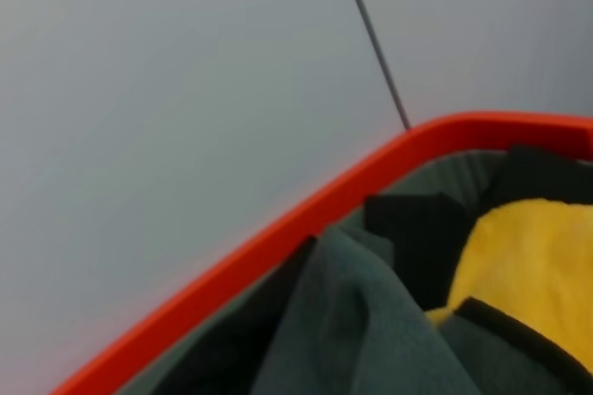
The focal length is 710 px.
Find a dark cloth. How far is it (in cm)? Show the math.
Pixel: (427, 226)
Edge pixels: (394, 259), (466, 210)
Size in the image = √((466 − 394)² + (259 − 210)²) = 87 px
Real size ≈ 4.9 cm
Distance = focal length × real size ÷ size in the image = 710 × 4.9 ÷ 87 = 40.0 cm
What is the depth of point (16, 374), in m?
0.378
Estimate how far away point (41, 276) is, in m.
0.371
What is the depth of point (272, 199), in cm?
42.0
